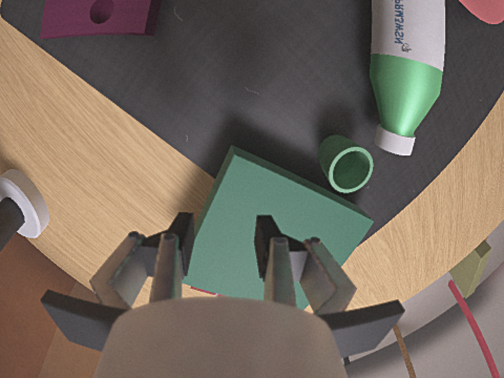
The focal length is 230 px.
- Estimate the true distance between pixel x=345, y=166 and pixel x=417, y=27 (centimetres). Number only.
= 11.8
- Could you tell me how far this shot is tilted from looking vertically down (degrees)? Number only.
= 32
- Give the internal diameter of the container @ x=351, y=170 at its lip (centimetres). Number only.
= 2.9
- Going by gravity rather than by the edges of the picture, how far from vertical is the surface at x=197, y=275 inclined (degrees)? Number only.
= 80
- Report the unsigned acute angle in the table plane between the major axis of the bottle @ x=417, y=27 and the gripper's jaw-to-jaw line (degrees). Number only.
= 87
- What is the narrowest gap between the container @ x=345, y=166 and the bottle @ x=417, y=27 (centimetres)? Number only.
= 1.0
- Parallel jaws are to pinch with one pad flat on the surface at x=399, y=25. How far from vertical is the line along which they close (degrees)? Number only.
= 54
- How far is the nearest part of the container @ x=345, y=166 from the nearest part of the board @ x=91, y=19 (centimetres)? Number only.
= 14.2
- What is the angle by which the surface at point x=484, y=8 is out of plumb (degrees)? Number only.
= 66
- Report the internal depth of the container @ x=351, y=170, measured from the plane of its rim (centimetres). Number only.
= 2.9
